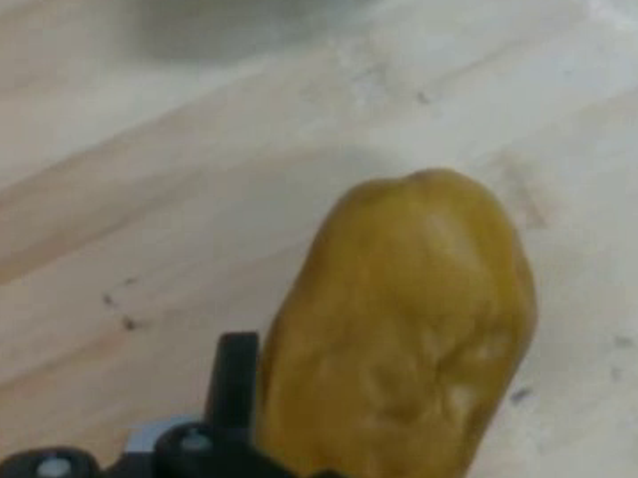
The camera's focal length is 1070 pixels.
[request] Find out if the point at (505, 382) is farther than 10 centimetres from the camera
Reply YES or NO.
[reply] YES
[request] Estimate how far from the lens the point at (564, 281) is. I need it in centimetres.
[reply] Approx. 27.1 centimetres
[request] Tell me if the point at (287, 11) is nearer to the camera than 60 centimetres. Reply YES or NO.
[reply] YES
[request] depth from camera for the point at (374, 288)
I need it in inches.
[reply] Approx. 8.6 inches
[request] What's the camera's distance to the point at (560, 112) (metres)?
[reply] Approx. 0.282 metres
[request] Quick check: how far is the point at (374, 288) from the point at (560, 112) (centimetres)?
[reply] Approx. 9.3 centimetres
